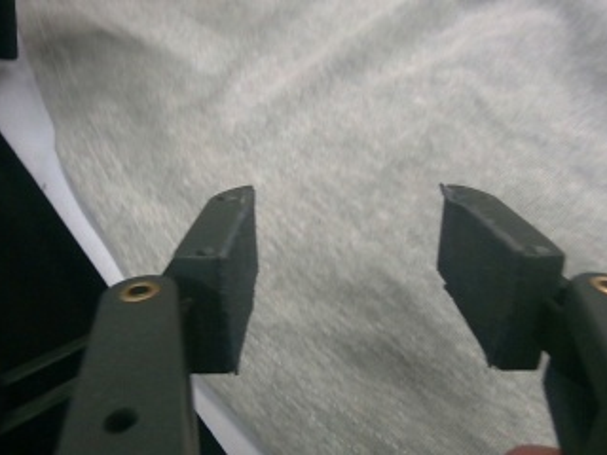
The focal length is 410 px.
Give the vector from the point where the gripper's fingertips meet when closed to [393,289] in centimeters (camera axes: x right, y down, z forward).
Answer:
(1.5, 1.1, 1.6)

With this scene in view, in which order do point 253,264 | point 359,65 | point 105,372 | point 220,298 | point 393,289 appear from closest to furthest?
1. point 105,372
2. point 220,298
3. point 253,264
4. point 393,289
5. point 359,65

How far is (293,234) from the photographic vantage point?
0.472 ft

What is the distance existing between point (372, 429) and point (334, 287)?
0.04 m

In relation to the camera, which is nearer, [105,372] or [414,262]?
[105,372]

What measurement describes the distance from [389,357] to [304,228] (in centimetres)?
5.2

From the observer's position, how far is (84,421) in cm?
5.0

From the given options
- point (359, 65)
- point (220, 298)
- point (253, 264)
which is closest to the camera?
point (220, 298)

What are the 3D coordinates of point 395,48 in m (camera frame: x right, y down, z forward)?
(0.044, -0.086, 0.194)

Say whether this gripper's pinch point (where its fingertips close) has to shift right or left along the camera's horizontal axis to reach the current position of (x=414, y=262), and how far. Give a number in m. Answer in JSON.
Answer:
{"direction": "right", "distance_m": 0.023}

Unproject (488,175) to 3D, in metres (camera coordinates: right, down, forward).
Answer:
(0.067, -0.019, 0.147)

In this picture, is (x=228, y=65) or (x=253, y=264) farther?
(x=228, y=65)

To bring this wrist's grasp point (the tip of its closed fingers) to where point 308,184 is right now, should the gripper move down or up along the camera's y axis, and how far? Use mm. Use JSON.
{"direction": "up", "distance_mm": 25}

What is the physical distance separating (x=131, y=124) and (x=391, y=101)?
0.381 feet

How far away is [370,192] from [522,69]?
9.5cm

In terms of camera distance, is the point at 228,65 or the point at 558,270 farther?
the point at 228,65

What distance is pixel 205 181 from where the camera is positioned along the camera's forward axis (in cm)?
16.3

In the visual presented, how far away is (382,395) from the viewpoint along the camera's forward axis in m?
0.11

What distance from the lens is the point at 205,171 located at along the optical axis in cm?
16.6

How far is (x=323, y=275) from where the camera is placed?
0.13 metres

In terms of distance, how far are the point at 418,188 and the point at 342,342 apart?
2.46 inches

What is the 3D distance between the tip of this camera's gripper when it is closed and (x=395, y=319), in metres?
0.03

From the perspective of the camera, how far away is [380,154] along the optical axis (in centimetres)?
15.9

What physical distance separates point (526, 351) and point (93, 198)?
0.16m

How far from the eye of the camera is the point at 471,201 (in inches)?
3.64

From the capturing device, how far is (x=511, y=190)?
14.2cm

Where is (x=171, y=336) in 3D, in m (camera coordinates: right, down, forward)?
(-0.020, 0.017, 0.063)
